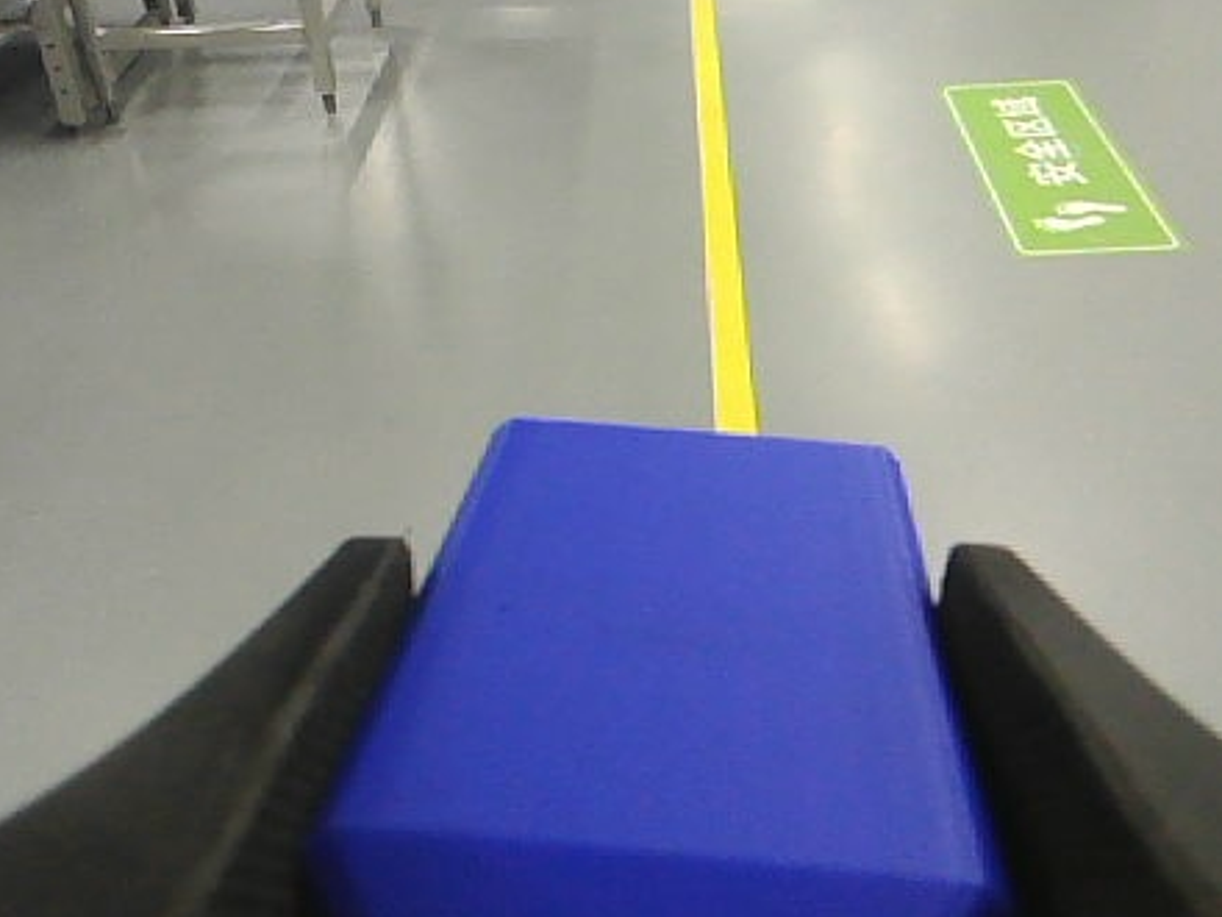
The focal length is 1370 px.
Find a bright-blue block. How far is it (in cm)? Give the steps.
Position in the image: (656, 773)
Edges: (374, 713), (952, 717)
Size in pixels = √((952 − 374)² + (717 − 713)²) = 578 px
Real size ≈ 4.0 cm
Distance from the camera = focal length × real size ÷ size in pixels = 1370 × 4.0 ÷ 578 = 9.5 cm
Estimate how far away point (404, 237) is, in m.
2.391
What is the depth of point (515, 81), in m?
3.018
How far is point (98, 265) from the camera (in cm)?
234.5
